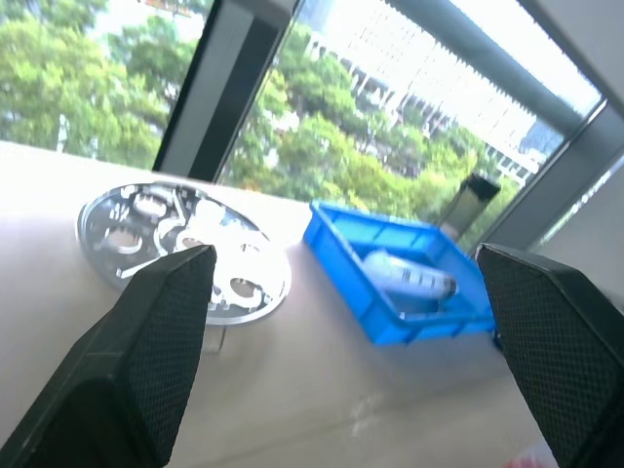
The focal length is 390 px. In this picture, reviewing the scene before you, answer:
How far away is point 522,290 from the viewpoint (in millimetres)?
81

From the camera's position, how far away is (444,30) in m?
0.819

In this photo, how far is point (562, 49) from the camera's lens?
0.726 meters

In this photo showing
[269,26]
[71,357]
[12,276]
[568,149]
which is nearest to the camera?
[71,357]

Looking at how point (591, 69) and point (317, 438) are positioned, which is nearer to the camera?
point (317, 438)

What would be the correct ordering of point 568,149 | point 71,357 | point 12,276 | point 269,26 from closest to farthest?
point 71,357
point 12,276
point 269,26
point 568,149

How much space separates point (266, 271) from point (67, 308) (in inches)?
7.04

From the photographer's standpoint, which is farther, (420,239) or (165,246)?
(420,239)

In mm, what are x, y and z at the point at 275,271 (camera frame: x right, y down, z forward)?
(-40, 32, 409)

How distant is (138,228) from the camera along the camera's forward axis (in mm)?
350

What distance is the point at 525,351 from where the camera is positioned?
80 millimetres

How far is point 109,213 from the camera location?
0.343 meters

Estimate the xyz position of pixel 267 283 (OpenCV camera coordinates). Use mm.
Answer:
(-46, 42, 389)

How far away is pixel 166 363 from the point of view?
6.8cm

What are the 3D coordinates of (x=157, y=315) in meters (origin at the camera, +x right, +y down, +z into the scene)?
(-0.027, 0.013, 0.066)

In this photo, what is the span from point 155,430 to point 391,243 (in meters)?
0.682

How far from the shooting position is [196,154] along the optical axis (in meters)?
0.764

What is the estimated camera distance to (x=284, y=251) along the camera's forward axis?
0.534 m

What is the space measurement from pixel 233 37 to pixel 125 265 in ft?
1.645

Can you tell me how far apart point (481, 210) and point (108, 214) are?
68.7cm

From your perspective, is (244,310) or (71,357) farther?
(244,310)

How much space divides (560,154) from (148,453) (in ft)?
3.949

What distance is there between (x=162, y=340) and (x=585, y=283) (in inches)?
3.03
